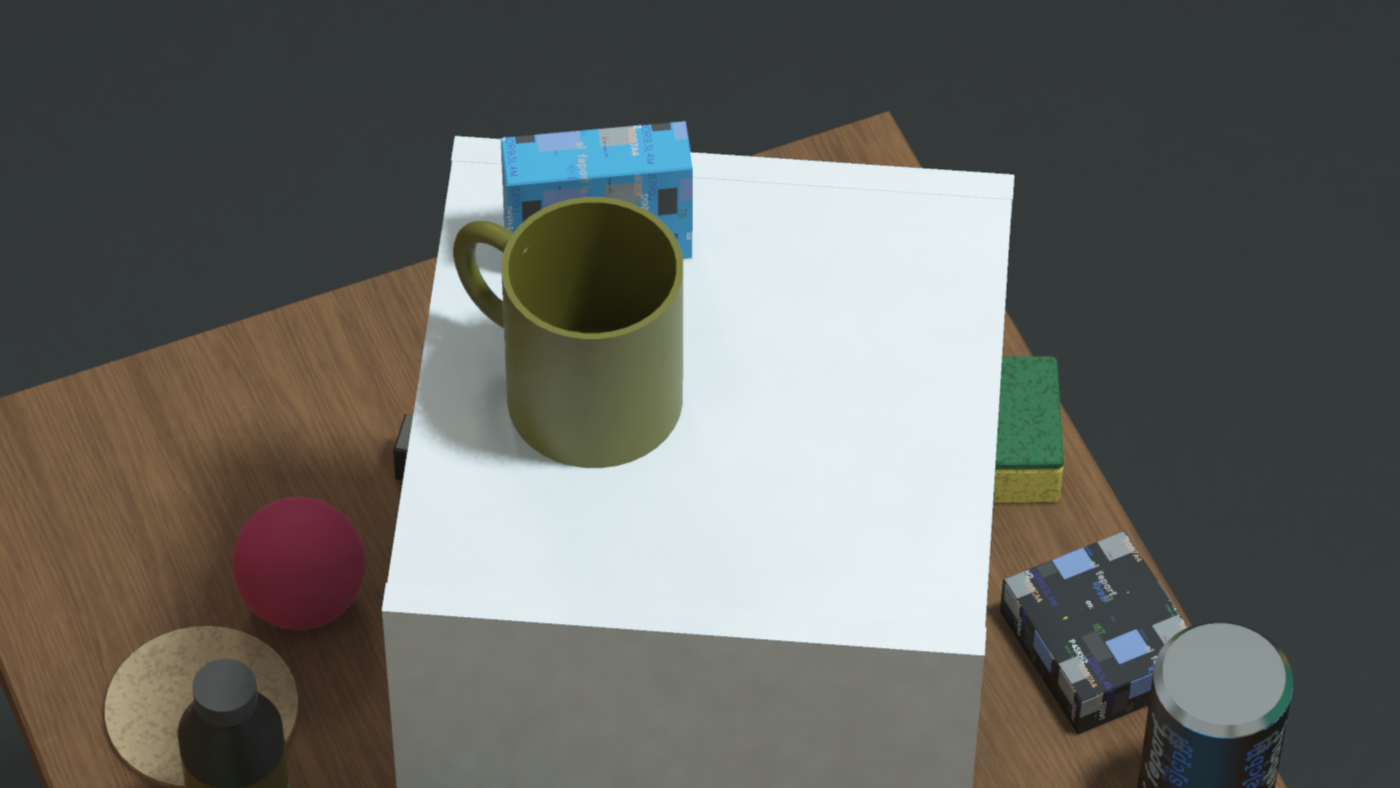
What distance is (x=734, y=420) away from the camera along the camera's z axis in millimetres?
2155

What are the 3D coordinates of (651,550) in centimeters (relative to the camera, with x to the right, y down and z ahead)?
(-2.1, 6.8, 211.2)

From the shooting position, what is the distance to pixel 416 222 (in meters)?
3.460

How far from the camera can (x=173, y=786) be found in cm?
238.6

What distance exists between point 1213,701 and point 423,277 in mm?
538

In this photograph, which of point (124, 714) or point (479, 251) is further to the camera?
point (124, 714)

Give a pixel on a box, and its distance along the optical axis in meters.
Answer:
(1092, 628), 2.412 meters

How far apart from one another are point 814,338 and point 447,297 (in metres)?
0.168

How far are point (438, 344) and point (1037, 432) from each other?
419 millimetres

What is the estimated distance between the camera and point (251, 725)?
2.282m

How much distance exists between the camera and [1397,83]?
3.544 m

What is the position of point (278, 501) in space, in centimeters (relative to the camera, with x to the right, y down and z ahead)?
(-21.1, 5.4, 242.2)

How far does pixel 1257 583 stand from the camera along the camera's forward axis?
3.272m

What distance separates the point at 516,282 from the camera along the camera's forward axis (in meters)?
2.118

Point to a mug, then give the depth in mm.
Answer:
[586,291], 2160 mm

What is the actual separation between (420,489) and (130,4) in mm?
1521

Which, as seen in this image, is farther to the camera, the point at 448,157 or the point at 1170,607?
the point at 448,157

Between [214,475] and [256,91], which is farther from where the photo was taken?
[256,91]

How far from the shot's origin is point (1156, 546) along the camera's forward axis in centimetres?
329.0
